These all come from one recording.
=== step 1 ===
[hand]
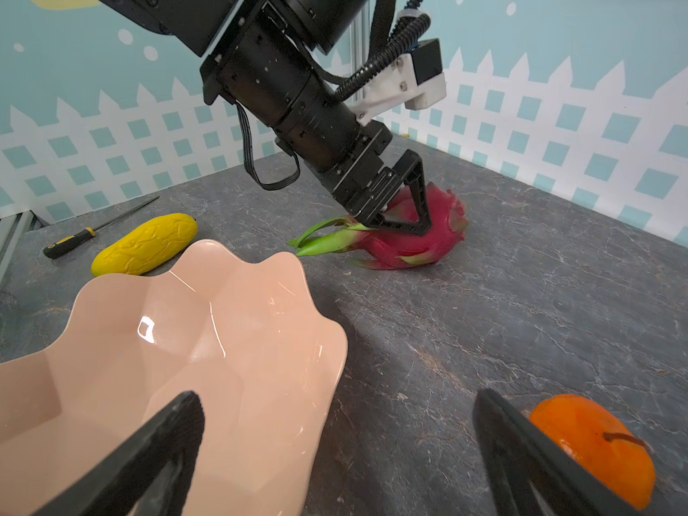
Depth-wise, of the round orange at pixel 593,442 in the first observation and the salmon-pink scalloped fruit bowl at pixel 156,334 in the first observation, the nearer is the round orange.
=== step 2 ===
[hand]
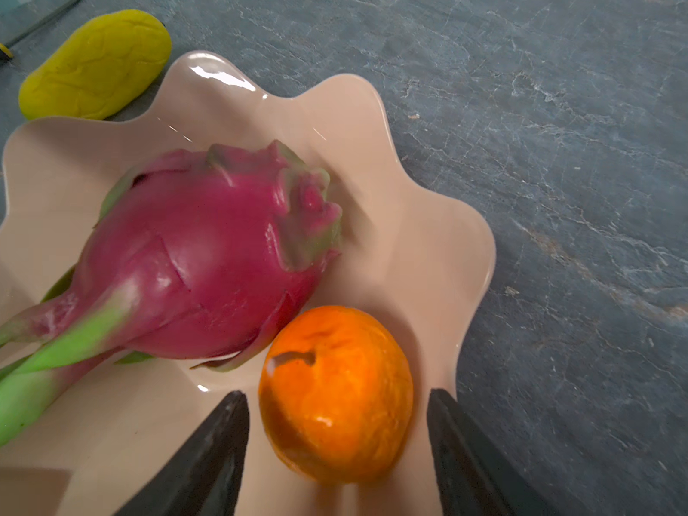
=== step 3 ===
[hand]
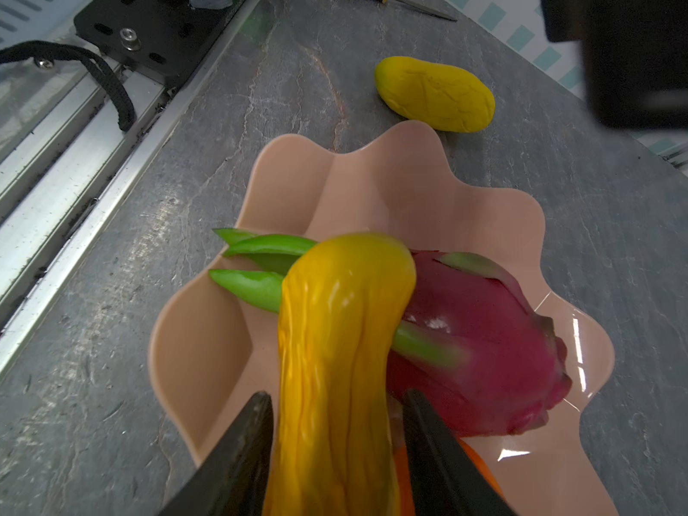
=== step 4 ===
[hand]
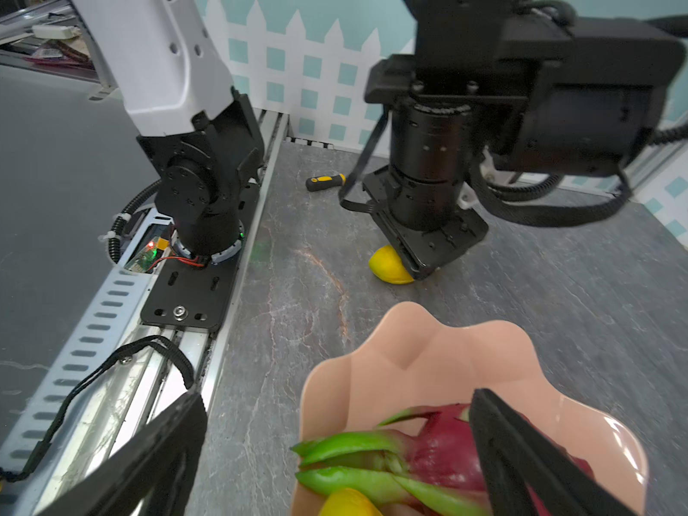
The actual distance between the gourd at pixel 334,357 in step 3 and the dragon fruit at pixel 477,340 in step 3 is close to 0.074 meters.
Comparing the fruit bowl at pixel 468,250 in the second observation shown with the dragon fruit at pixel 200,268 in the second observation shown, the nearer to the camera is the dragon fruit.
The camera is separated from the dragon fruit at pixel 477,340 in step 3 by 0.126 meters.
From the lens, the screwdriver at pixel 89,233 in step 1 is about 0.423 meters away.
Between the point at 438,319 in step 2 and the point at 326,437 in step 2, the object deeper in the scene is the point at 438,319 in step 2.
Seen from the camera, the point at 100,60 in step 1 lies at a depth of 0.456 meters.
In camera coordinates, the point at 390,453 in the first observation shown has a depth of 0.210 meters.
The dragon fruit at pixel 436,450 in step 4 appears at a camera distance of 0.182 meters.
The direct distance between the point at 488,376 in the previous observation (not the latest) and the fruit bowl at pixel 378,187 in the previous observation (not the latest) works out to 0.121 meters.
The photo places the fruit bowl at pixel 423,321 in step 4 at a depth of 0.251 meters.
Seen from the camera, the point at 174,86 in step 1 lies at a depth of 0.526 meters.
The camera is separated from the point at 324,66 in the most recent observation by 0.469 meters.
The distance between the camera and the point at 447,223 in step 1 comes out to 0.296 meters.
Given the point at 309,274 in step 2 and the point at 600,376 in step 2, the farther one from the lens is the point at 600,376 in step 2.
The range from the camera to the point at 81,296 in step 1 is 0.246 meters.
